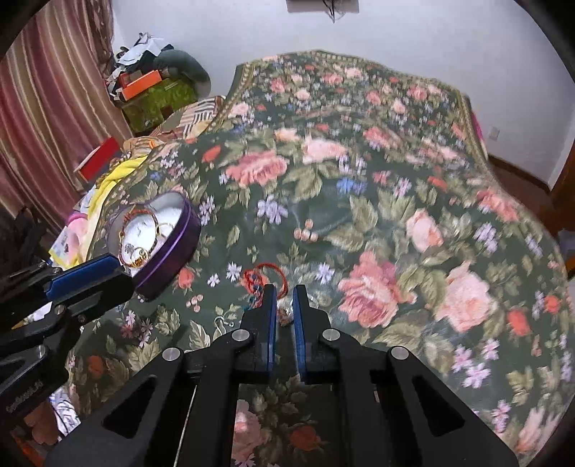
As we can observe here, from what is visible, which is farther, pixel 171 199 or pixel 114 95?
pixel 114 95

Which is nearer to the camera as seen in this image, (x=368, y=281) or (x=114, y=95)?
(x=368, y=281)

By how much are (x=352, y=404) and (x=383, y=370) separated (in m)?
0.02

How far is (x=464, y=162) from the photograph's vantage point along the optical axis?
346 mm

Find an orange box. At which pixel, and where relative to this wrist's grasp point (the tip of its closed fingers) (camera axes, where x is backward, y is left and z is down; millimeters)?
[140, 84], offset (-847, 912, -1036)

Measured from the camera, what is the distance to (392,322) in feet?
0.41

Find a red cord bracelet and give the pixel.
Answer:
(267,274)

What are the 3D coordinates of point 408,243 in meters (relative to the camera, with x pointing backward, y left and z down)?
(-0.154, -0.100, 0.005)

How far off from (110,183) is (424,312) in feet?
1.95

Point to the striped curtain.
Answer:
[54,108]

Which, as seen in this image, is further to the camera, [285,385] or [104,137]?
[104,137]

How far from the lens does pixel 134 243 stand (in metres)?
0.19

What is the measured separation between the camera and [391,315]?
12.9 cm

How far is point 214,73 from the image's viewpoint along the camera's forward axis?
1.28 meters

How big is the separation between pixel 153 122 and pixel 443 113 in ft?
5.50

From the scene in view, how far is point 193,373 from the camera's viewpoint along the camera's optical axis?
6.3 cm

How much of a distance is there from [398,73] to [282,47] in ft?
3.15

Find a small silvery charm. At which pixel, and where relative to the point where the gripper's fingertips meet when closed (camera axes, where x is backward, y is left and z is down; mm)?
[285, 315], offset (-23, -3, 19)

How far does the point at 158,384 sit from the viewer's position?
1.96 inches

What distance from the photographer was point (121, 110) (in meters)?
1.17

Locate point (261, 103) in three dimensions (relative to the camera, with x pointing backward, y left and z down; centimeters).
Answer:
(-47.7, 4.6, -33.1)
